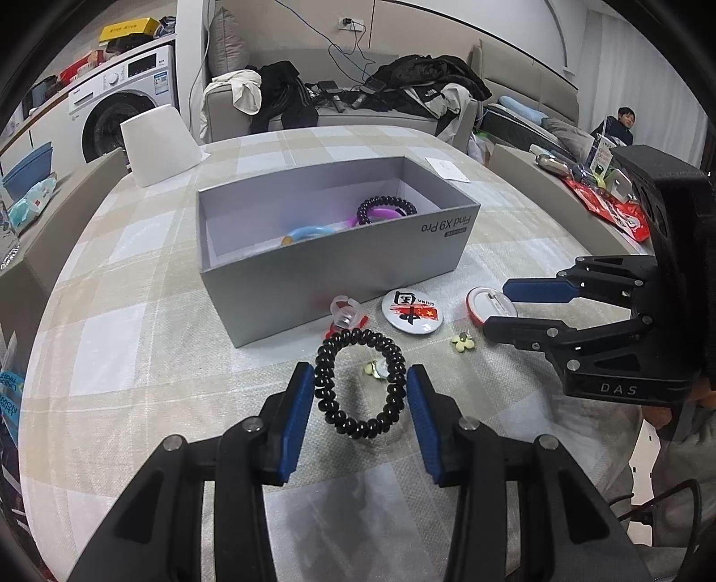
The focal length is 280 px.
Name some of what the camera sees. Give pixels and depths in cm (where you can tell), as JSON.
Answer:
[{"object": "open grey box", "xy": [340, 287], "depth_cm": 16.4}, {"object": "black bead bracelet", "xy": [387, 206]}, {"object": "black beaded bracelet", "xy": [358, 385]}, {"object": "light blue ring", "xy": [309, 233]}, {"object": "worktop", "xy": [134, 340], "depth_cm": 14.7}]

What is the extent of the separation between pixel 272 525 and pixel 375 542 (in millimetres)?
49

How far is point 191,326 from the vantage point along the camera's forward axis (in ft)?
0.533

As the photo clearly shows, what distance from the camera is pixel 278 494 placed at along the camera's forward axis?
0.106 metres

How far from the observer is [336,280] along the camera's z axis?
0.517 ft

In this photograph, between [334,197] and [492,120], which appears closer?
[334,197]

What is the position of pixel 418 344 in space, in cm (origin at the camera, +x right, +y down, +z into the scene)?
(3.8, 2.5, 17.1)

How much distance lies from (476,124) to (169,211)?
220.0cm

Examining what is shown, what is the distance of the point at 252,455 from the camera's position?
0.065 meters

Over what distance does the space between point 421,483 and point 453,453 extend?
6.7 centimetres

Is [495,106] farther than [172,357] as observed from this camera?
Yes

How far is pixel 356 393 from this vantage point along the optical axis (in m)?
0.146

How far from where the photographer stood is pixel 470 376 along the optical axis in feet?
0.517

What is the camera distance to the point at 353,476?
0.116m

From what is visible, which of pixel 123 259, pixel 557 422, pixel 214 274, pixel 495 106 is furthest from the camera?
pixel 495 106

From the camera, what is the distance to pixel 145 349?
14.5 centimetres

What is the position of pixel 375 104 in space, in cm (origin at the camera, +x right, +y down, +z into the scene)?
(7.9, -96.4, 106.5)

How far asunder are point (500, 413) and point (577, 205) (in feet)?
1.152
